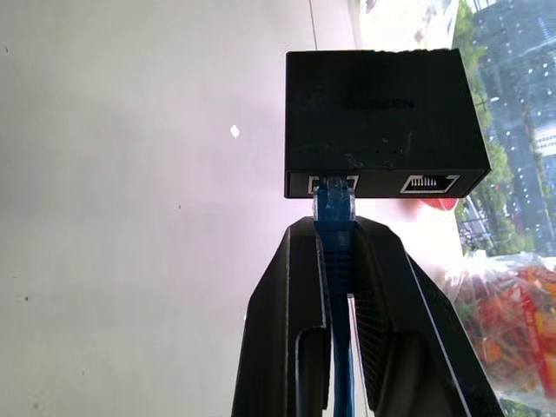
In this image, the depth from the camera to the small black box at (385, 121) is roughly 9.4cm.
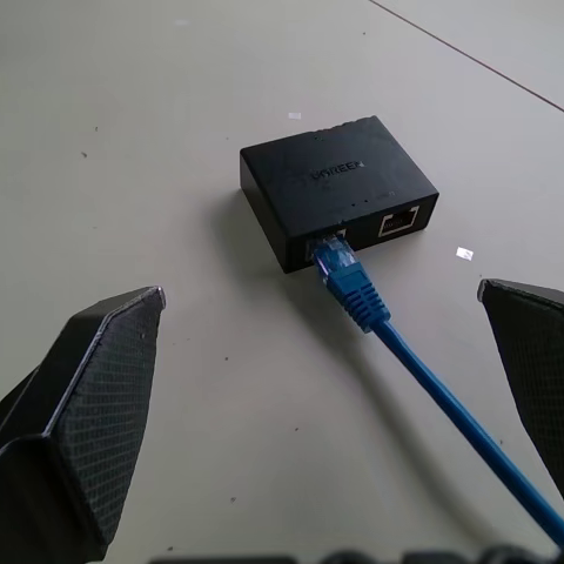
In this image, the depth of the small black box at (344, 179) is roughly 15.5cm.
